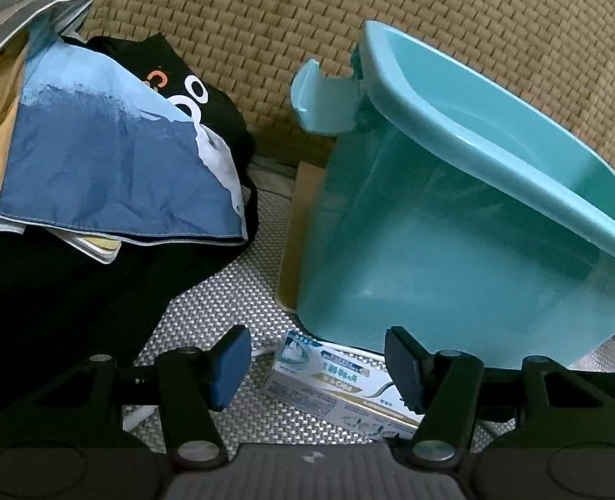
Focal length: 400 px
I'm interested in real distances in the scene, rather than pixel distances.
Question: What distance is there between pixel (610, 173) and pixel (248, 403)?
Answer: The estimated distance from pixel (248, 403) to pixel (610, 173) is 338 millimeters.

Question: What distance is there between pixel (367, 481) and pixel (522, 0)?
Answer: The estimated distance from pixel (522, 0) to pixel (367, 481) is 423 millimeters.

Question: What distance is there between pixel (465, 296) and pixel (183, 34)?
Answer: The estimated distance from pixel (183, 34) to pixel (465, 296) is 325 millimeters.

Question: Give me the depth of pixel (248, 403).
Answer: The picture puts pixel (248, 403) at a depth of 191 millimeters.

